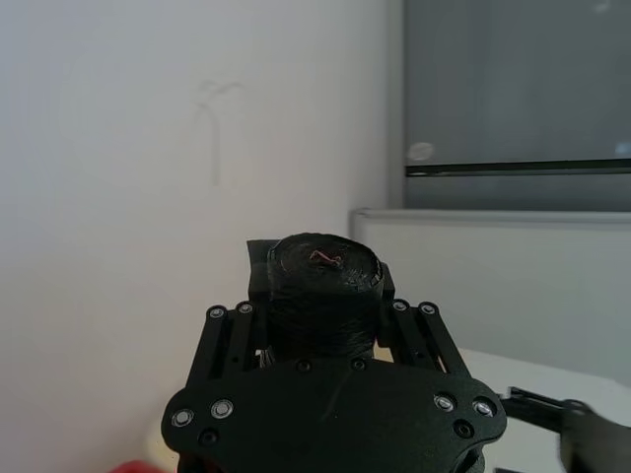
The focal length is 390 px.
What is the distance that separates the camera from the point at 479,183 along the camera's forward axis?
993 millimetres

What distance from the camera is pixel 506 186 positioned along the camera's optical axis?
96.9 cm

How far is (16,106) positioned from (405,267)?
2.391 feet

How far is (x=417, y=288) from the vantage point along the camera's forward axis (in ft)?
2.833

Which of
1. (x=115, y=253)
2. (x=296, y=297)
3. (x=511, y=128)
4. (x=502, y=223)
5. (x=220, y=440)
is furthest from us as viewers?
(x=511, y=128)

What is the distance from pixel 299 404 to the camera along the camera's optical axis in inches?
3.97

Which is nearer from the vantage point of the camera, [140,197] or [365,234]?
[140,197]

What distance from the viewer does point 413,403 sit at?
0.101m

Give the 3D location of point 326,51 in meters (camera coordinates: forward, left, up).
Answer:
(0.741, -0.021, 0.363)

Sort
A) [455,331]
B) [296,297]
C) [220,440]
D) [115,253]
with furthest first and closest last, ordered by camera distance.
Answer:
[455,331] > [115,253] > [296,297] > [220,440]

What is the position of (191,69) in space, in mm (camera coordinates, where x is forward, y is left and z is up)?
(471, 151, 209)

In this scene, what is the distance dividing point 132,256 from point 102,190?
7.7 cm

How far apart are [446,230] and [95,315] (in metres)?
0.659

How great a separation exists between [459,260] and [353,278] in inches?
28.43

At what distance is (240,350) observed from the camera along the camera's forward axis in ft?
0.432

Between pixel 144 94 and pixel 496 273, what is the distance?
2.295 ft

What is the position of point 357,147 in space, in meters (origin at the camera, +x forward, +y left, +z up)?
(0.889, -0.094, 0.214)

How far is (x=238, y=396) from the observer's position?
0.103 meters

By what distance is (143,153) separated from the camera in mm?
421

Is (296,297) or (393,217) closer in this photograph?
(296,297)

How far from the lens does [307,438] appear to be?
3.64 inches

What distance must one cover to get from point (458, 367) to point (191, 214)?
418mm

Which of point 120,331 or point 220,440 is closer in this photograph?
point 220,440
